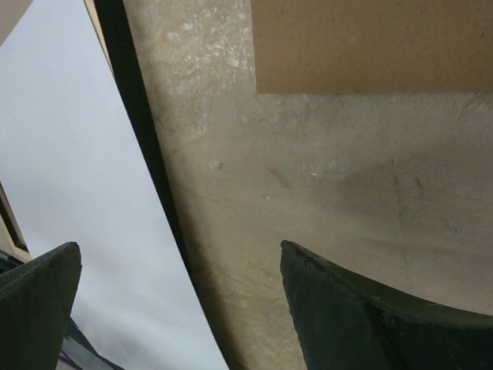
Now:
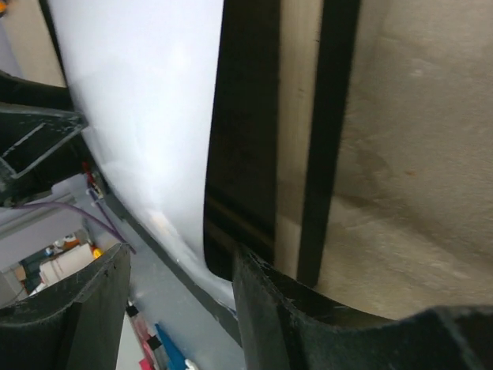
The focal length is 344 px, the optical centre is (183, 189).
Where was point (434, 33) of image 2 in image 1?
[189, 184]
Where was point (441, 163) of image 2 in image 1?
[216, 238]
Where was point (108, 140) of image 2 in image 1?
hidden
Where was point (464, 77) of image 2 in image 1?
[205, 200]
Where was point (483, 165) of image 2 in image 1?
[228, 236]
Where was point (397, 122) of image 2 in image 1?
[194, 222]
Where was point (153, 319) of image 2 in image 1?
out of view
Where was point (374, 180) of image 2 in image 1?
[199, 253]
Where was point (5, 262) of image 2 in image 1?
out of view
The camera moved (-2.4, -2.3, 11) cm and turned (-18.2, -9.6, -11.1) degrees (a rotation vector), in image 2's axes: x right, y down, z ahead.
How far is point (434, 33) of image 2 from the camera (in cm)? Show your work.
Match in image 1: (189, 184)
Lens distortion: small
Without the rotation = (189, 184) rotated by (18.2, 9.6, 11.1) degrees = (262, 77)
Shift in x = 262 − 434 = -172 px
Pixels from centre = 262 − 183 = 79 px
Depth = (focal length × move right − pixels from centre × move ahead) / shift = (344 × (-2.4) − 79 × 11) / (-172) = (-825.6 − 869) / (-172) = -1694.6 / (-172) = 9.9 cm
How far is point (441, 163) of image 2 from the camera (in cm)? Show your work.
Match in image 1: (216, 238)
Lens distortion: small
Without the rotation = (216, 238) rotated by (18.2, 9.6, 11.1) degrees = (276, 139)
Shift in x = 276 − 441 = -165 px
Pixels from centre = 276 − 183 = 93 px
Depth = (focal length × move right − pixels from centre × move ahead) / shift = (344 × (-2.4) − 93 × 11) / (-165) = (-825.6 − 1023) / (-165) = -1848.6 / (-165) = 11.2 cm
